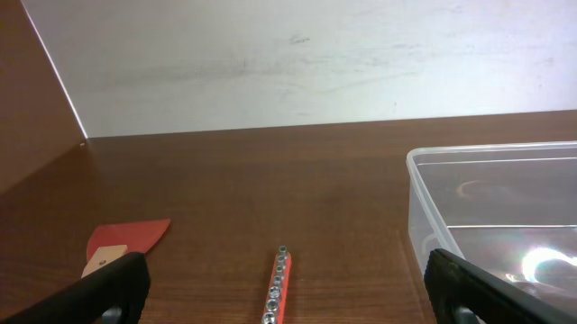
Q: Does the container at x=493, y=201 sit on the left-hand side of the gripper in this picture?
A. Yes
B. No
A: B. No
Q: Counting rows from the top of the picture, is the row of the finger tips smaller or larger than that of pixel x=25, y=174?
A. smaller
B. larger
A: B. larger
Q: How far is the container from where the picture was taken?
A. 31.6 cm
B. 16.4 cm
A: A. 31.6 cm
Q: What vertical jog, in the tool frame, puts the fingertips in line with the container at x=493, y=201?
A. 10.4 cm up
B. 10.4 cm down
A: B. 10.4 cm down
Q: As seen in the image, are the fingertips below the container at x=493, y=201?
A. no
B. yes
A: B. yes
